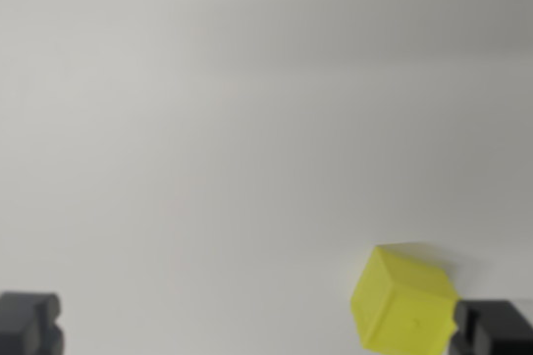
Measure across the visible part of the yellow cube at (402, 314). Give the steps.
Real size ≈ 7.2 cm
Endpoints: (388, 354), (422, 261)
Apparent size = sqrt((422 - 388)^2 + (354 - 261)^2) = 99 px
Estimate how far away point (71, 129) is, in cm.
35.4
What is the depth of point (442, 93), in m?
0.340
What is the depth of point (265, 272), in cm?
38.6
